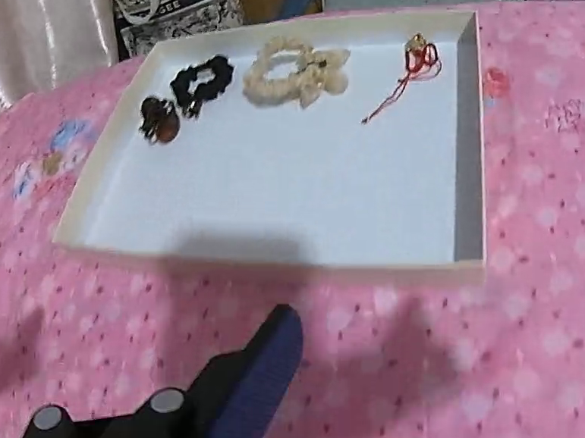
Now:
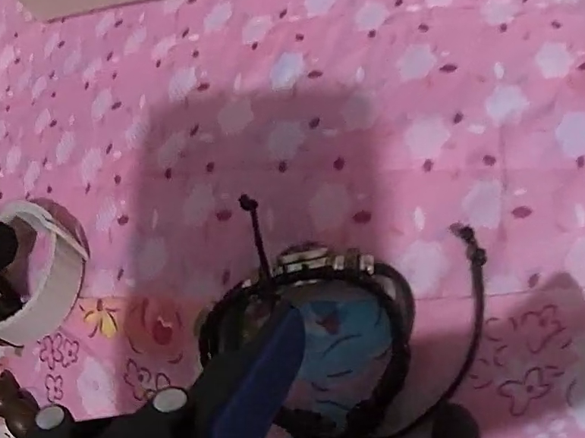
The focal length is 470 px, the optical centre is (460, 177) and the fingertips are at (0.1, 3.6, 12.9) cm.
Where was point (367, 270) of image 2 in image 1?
out of view
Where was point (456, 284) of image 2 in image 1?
out of view
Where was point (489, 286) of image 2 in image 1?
out of view
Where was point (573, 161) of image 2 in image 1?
[474, 425]
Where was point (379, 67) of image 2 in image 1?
[347, 363]
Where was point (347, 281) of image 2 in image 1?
out of view
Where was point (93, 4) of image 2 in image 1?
[122, 263]
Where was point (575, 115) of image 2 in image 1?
[476, 395]
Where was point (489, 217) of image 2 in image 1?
out of view
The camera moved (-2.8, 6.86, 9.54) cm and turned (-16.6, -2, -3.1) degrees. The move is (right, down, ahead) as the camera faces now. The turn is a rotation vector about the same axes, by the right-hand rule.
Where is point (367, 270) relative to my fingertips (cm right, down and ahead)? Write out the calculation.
Same point in image 1: out of view, so can't triangulate
Depth by eye ~ 13.6 cm
Right of the camera ~ -2.8 cm
Down from the camera ~ 2.8 cm
From the fingertips = (right, down, depth) - fingertips = (-2.8, 2.8, 13.6) - (0.1, 3.6, 12.9) = (-2.9, -0.8, 0.7) cm
Would the fingertips close on that exact spot? maybe
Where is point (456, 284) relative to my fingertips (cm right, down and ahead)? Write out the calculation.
Same point in image 1: out of view, so can't triangulate
Depth by eye ~ 14.3 cm
Right of the camera = (x - centre x) * depth / focal length = (456 - 460) * 14.3 / 470 = -0.1 cm
Down from the camera = (y - centre y) * depth / focal length = (284 - 177) * 14.3 / 470 = 3.3 cm
From the fingertips = (right, down, depth) - fingertips = (-0.1, 3.3, 14.3) - (0.1, 3.6, 12.9) = (-0.2, -0.3, 1.4) cm
Would the fingertips close on that exact spot? maybe
